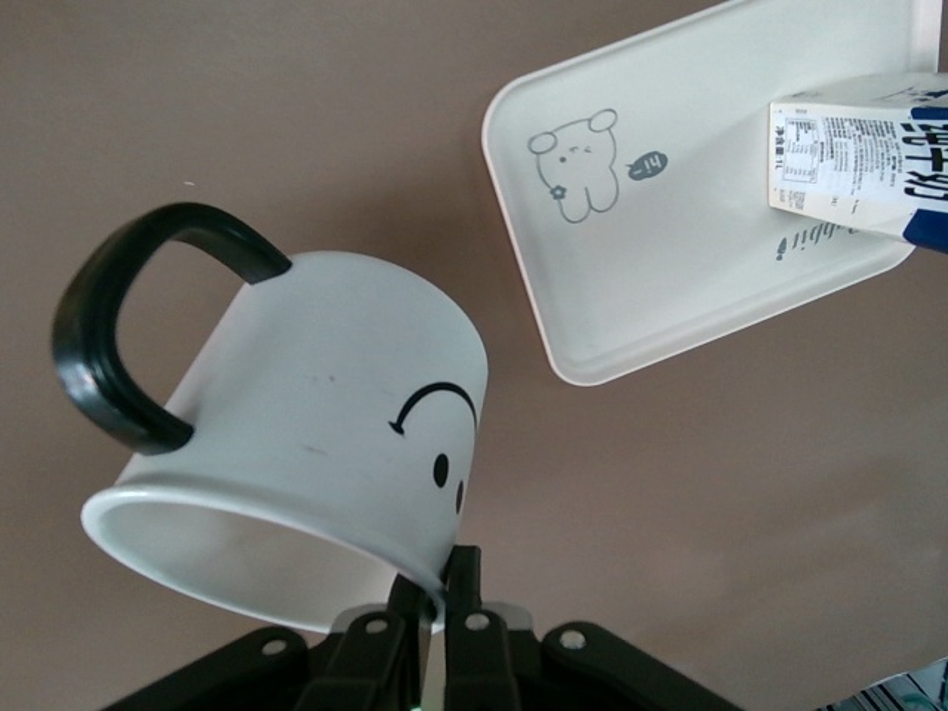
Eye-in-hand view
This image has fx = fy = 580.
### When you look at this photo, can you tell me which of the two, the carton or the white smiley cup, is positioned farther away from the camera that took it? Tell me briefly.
The carton is further.

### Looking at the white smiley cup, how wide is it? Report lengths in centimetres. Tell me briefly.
I'd estimate 9.4cm.

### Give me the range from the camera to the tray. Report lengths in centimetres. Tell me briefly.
37.1cm from the camera.

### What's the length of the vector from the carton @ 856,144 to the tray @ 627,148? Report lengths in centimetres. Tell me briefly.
approx 13.0cm

